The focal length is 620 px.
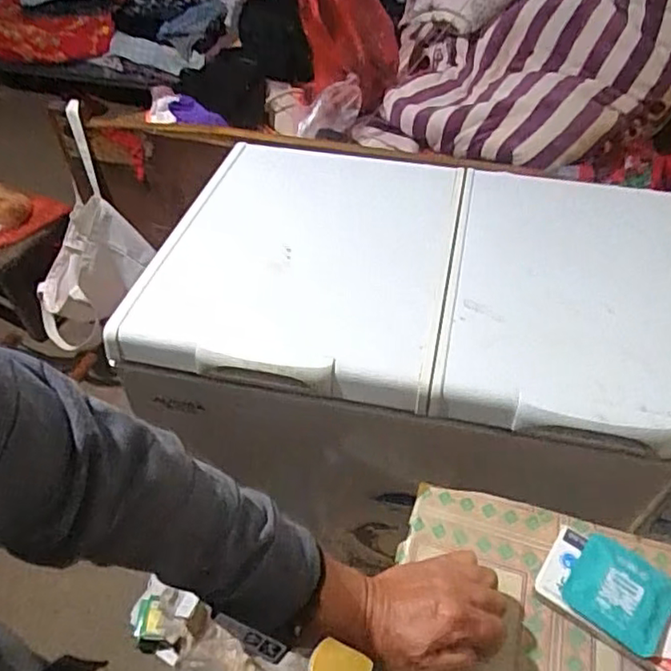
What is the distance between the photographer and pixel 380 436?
130.9 cm

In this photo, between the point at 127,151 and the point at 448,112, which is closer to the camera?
the point at 127,151

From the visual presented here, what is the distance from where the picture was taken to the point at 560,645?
1.725 feet

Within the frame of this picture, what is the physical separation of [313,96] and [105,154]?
0.540m

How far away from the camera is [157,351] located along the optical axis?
32.11 inches

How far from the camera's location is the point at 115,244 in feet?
5.210

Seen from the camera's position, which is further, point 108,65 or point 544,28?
point 108,65

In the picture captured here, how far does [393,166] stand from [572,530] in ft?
2.433

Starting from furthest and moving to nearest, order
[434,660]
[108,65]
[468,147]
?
[108,65] > [468,147] > [434,660]

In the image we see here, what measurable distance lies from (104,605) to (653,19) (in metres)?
1.996

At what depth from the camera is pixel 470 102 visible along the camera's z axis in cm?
157.1

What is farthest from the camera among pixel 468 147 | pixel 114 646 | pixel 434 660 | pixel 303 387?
pixel 468 147

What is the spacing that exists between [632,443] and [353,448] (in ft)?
2.326

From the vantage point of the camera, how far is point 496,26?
180.8cm

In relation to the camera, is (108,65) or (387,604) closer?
(387,604)

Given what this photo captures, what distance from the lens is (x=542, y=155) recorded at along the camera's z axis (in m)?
1.426

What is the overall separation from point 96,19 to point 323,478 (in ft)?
6.606

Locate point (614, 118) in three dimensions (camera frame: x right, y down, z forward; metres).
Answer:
(0.704, -0.548, 1.510)

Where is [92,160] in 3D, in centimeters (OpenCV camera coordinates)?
(-57.1, -41.3, 145.2)

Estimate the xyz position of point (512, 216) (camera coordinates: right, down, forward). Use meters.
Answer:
(0.298, -0.200, 1.017)

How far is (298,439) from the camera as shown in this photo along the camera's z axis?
1459 millimetres

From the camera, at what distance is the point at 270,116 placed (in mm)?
1754

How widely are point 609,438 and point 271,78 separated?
57.92 inches
